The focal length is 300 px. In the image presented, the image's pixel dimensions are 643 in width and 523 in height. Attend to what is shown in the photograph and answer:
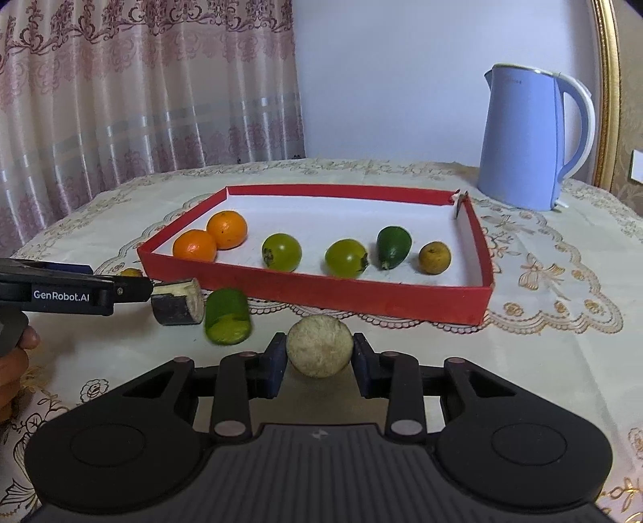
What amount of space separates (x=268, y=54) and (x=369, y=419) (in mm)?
1370

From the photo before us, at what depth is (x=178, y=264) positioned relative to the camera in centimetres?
24.0

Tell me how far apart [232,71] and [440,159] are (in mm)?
876

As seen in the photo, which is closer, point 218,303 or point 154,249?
point 218,303

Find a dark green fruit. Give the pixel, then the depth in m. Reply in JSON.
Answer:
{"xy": [394, 245], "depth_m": 0.251}

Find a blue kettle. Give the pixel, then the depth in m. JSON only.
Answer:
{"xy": [531, 138], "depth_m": 0.335}

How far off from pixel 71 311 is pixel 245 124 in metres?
1.197

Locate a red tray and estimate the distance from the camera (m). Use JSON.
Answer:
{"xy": [361, 295], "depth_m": 0.204}

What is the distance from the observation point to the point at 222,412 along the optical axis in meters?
0.061

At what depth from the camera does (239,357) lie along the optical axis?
0.090m

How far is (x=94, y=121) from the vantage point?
2.217ft

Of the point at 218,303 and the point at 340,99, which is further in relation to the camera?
the point at 340,99

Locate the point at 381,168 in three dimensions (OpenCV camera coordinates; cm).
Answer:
(12.4, -19.3, 55.9)

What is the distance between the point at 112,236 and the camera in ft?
1.240

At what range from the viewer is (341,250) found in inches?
9.41

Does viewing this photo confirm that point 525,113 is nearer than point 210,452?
No

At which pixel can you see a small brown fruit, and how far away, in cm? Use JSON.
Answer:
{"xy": [434, 257], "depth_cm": 23.5}

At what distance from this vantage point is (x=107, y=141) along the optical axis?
74.5 centimetres

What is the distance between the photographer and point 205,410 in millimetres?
138

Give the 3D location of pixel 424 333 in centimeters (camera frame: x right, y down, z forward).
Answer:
(7.3, 4.5, 19.5)

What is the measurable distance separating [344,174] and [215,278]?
357 mm
